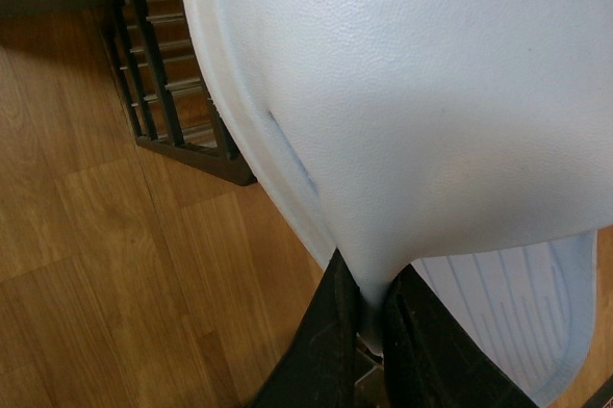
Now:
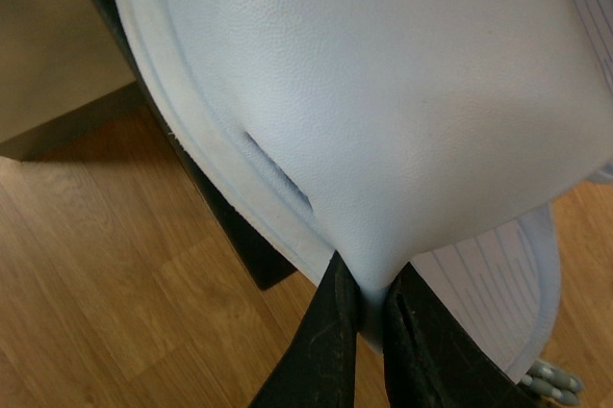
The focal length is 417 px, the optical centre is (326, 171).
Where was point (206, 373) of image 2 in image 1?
[87, 289]
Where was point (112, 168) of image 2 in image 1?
[37, 62]
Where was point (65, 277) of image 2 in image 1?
out of view
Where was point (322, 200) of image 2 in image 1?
moved
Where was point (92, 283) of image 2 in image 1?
out of view
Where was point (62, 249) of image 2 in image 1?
out of view
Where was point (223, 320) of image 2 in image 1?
[117, 242]
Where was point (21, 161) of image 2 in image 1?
out of view
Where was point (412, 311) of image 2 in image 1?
on the gripper
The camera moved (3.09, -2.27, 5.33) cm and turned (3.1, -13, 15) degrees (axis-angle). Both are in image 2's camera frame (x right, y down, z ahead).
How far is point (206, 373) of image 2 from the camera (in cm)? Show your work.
Same point in image 1: (87, 289)
Lens distortion: small
Corrected for the turn = (87, 289) rotated by (-3.1, 13, -15) degrees = (233, 345)
Disparity in y = 345 - 373 = -28 px
Pixels from centre = 345 - 171 = 174 px
Depth = (focal length * move down - pixels from centre * move ahead) / disparity = (417 * (-2.27) - 174 * 5.33) / (-28) = (-946.59 - 927.42) / (-28) = -1874.01 / (-28) = 66.9 cm
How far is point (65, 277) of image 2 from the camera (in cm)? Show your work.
Same point in image 1: out of view, so can't triangulate
Estimated depth ~ 61.9 cm
